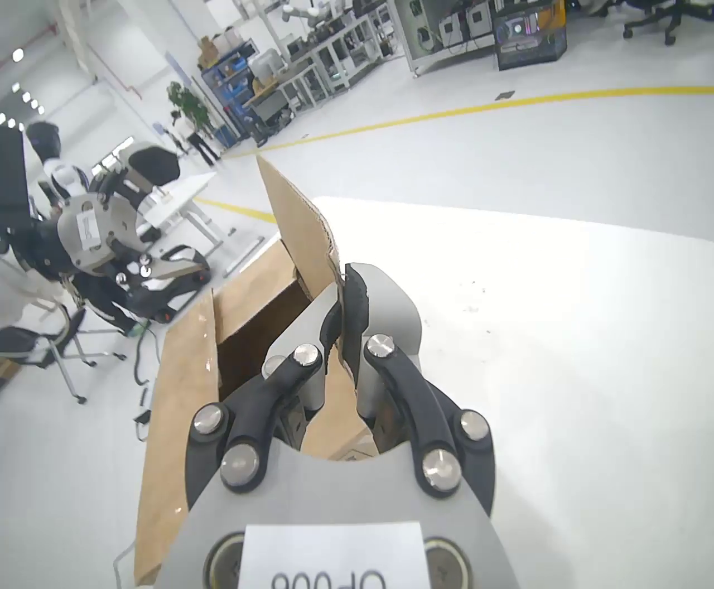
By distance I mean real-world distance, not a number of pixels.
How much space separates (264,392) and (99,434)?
2459 millimetres

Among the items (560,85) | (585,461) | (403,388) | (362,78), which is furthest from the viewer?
(362,78)

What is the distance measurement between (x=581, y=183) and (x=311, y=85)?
4707 millimetres

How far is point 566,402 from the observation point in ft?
0.80

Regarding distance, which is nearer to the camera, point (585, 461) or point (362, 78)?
point (585, 461)

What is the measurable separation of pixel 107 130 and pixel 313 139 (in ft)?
14.72

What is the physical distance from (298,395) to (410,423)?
0.111ft

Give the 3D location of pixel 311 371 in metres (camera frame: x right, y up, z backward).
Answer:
(-0.010, -0.025, -0.083)

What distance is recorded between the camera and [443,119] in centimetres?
201.5

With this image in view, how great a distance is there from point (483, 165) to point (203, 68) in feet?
17.86

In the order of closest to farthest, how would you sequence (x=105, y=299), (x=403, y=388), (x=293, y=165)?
(x=403, y=388) < (x=105, y=299) < (x=293, y=165)

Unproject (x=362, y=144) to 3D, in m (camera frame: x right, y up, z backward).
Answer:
(0.167, 1.383, -2.486)

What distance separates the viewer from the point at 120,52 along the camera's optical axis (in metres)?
4.42

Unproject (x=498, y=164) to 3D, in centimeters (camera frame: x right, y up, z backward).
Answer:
(85.1, 68.8, -140.4)

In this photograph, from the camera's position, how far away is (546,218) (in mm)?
373

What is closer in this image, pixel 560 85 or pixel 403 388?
pixel 403 388

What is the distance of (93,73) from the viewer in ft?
14.57

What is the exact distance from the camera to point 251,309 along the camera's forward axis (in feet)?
1.05

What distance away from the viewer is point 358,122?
113.37 inches

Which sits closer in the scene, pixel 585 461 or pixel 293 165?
pixel 585 461

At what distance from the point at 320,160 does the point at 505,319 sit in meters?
2.85

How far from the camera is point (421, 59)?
2.71 meters

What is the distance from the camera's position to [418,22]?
8.345ft
